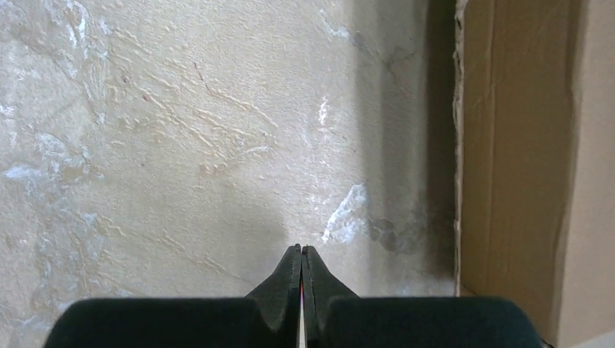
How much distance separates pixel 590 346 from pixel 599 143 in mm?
228

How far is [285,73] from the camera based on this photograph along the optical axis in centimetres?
15.0

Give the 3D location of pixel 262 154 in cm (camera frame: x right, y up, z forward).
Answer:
(-2.0, 0.8, 15.4)

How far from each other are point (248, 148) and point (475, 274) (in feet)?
0.405

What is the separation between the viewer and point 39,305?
13.6cm

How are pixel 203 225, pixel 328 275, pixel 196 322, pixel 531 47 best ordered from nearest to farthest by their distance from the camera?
pixel 196 322 → pixel 328 275 → pixel 531 47 → pixel 203 225

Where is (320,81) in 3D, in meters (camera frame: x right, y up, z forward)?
(0.005, 0.040, 0.156)

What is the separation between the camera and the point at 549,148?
13.0cm

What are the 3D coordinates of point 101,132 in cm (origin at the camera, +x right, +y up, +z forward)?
(-7.7, 1.5, 13.2)

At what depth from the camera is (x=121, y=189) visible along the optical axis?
0.453 feet

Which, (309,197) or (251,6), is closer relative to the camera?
(251,6)

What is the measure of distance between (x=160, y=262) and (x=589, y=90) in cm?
17.4

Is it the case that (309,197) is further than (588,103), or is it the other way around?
(309,197)

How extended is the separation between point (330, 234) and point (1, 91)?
13.9 cm

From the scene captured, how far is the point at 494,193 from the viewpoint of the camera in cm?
15.3

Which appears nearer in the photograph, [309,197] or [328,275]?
[328,275]

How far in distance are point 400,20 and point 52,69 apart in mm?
141

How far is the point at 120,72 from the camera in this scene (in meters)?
0.130

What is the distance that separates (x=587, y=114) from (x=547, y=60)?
0.023m

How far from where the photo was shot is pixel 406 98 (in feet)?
0.561

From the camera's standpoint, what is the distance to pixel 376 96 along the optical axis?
0.166 m

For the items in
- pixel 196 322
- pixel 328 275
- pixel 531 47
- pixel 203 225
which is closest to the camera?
pixel 196 322

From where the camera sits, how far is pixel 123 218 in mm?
140
